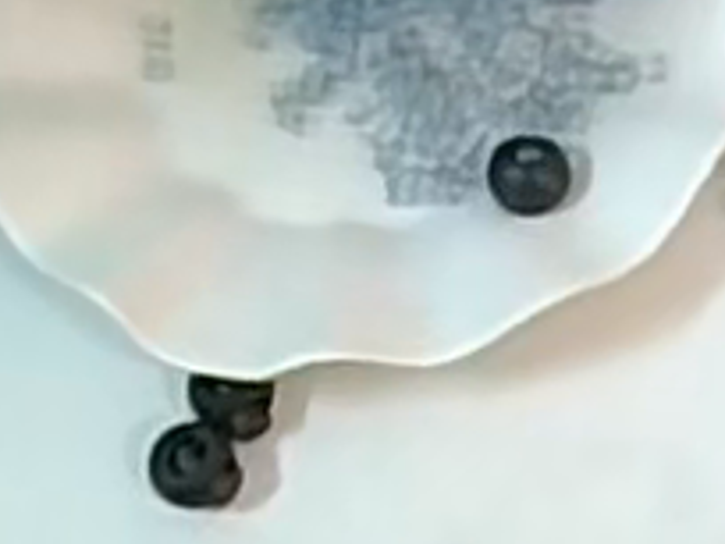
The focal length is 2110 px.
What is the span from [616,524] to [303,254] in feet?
0.289

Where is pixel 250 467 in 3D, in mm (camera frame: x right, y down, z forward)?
(-23, 41, 449)

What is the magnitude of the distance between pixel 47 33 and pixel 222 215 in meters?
0.063

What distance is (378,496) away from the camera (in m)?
0.446

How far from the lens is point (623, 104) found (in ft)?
1.534

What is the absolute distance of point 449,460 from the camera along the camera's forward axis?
0.449 m

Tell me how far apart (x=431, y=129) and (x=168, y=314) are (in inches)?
3.00

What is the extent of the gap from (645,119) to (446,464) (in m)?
0.088

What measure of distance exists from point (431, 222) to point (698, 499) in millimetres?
82

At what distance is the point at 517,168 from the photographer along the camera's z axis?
456 millimetres

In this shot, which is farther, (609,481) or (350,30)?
(350,30)

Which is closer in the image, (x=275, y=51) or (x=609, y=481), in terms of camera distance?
(x=609, y=481)

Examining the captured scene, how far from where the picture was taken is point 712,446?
0.446m

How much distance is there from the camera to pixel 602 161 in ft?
1.515

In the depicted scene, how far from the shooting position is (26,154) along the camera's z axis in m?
0.475

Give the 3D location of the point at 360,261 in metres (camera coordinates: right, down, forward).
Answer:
(0.000, -0.002, 0.455)

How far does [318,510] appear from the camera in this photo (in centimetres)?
44.5

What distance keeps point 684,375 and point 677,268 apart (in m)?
0.025

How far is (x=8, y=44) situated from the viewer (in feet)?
1.595

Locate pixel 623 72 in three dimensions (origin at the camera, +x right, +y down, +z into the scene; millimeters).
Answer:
(59, -45, 473)
